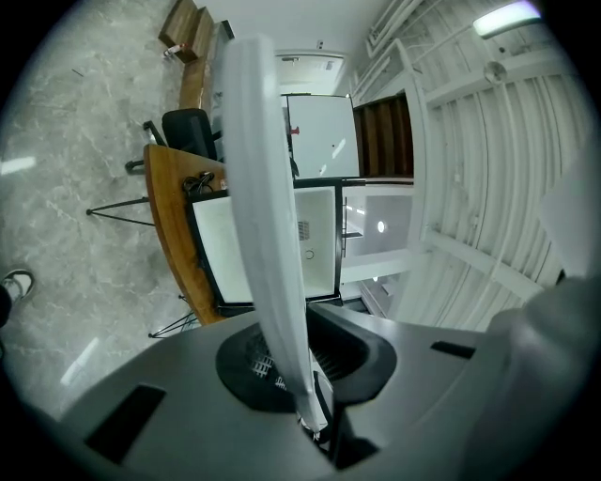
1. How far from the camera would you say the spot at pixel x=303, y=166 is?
It's 166.9 centimetres away.
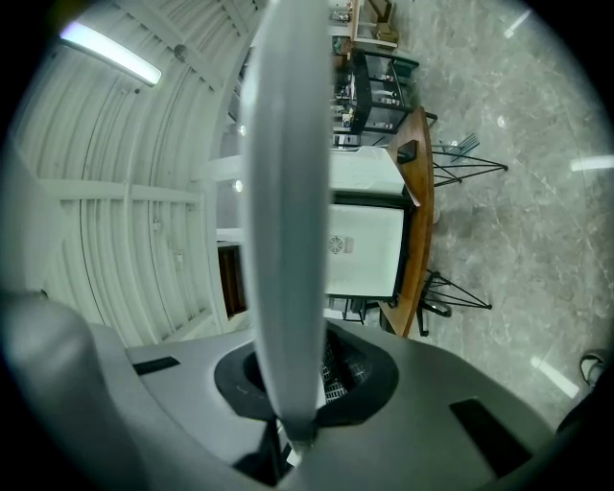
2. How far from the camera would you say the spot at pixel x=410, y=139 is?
It's 46.8 centimetres away.
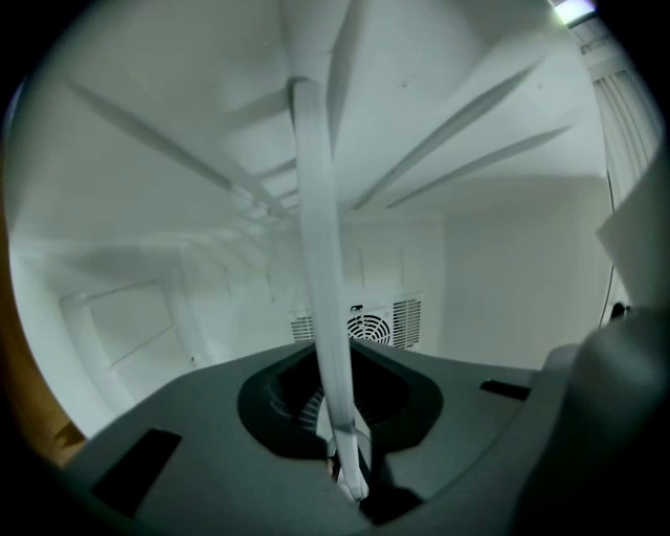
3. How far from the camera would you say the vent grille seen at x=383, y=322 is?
It's 20.9 centimetres away.
